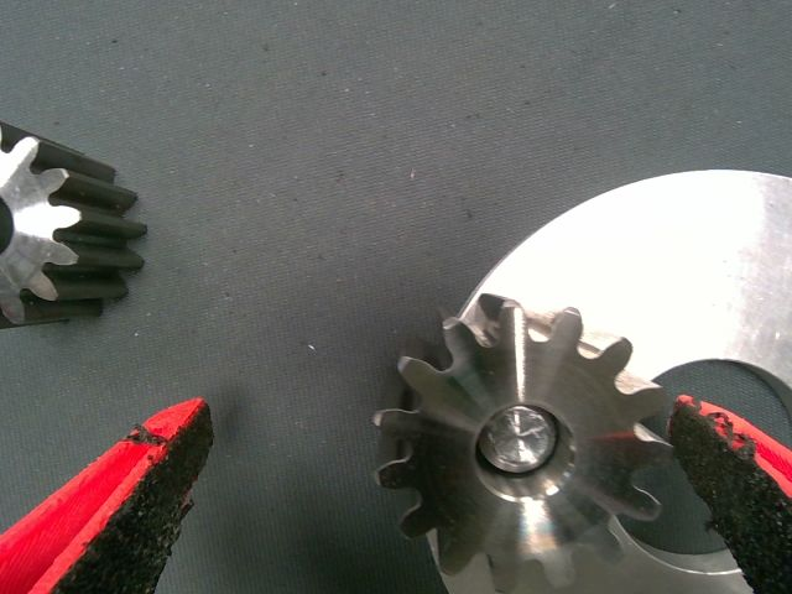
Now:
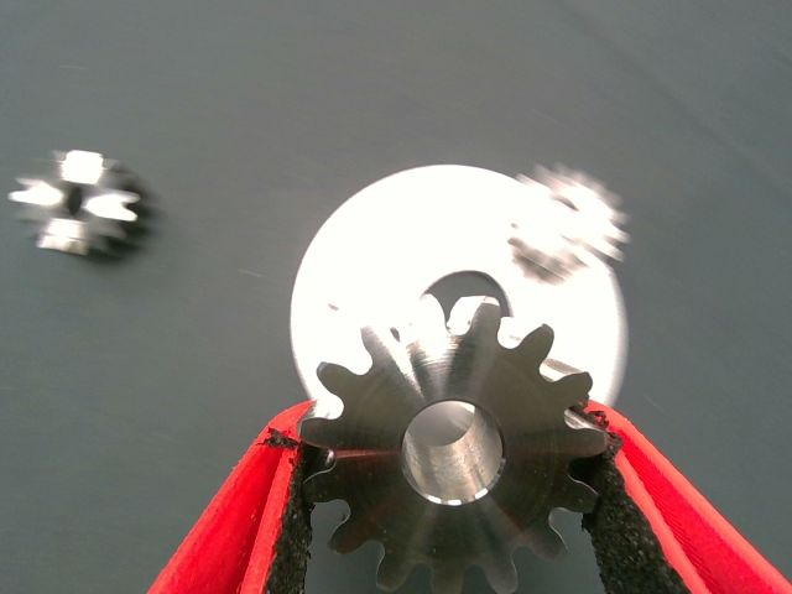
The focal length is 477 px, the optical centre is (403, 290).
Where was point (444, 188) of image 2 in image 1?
[707, 212]
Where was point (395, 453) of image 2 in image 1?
on the gripper
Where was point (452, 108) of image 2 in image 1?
[724, 43]
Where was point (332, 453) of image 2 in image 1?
on the gripper
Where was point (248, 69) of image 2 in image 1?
out of view
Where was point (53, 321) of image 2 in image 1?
out of view
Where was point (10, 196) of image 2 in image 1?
out of view
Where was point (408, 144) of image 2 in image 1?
[634, 116]
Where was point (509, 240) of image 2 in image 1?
out of view
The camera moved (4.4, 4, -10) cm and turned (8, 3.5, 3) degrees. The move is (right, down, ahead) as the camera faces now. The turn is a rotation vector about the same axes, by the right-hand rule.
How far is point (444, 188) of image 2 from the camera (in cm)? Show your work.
In image 1: (707, 212)
Lens distortion: small
Without the rotation = (707, 212) rotated by (-8, -3.5, -3) degrees = (661, 267)
Disparity in x = 661 - 444 = 217 px
Pixels from centre = 661 - 403 = 258 px
Depth = (focal length * move right - pixels from centre * move ahead) / disparity = (477 * 4.4 - 258 * (-10)) / 217 = (2098.8 - (-2580)) / 217 = 4678.8 / 217 = 21.6 cm
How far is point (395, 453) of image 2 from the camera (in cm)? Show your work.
In image 1: it moves with the camera, so can't triangulate
Depth ~ 7.4 cm
